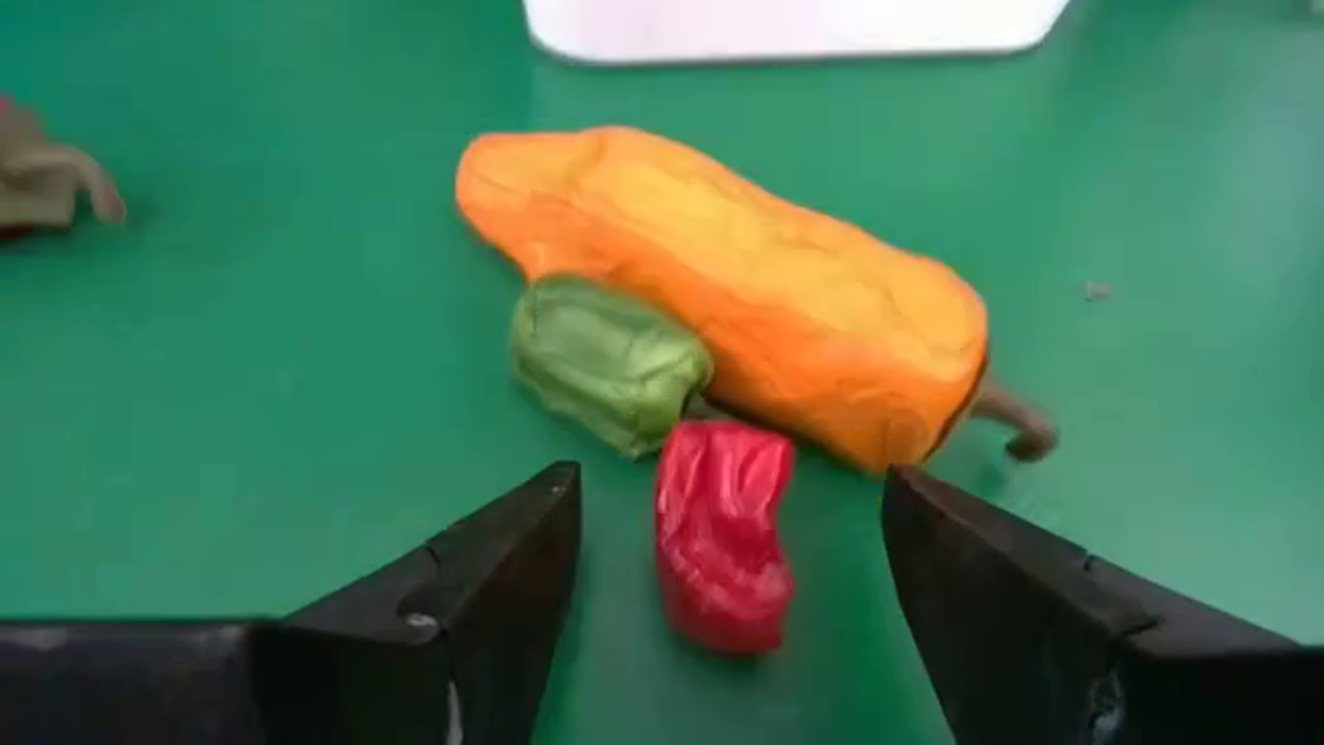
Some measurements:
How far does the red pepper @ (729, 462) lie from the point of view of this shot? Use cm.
10.1 centimeters
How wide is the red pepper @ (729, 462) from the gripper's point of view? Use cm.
1.8 centimeters
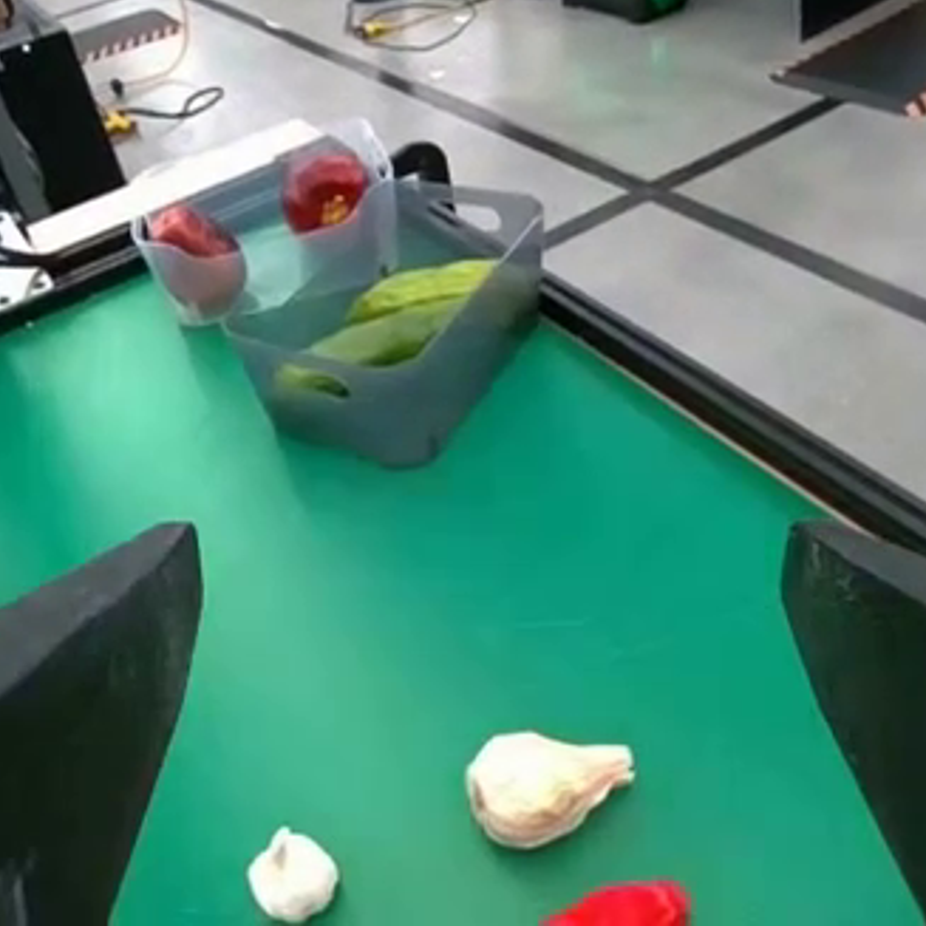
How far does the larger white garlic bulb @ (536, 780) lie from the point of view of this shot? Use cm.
35.5 centimeters
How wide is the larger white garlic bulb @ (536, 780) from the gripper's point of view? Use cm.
3.6 centimeters
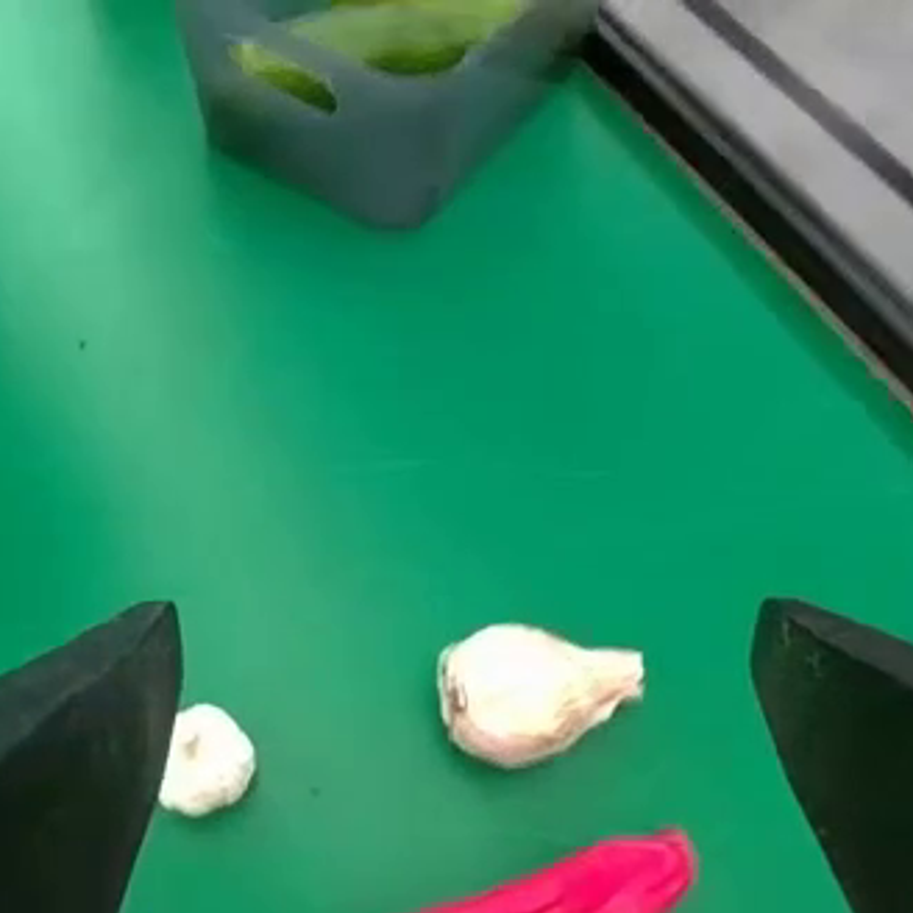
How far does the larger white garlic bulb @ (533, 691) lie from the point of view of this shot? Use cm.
26.8 centimeters
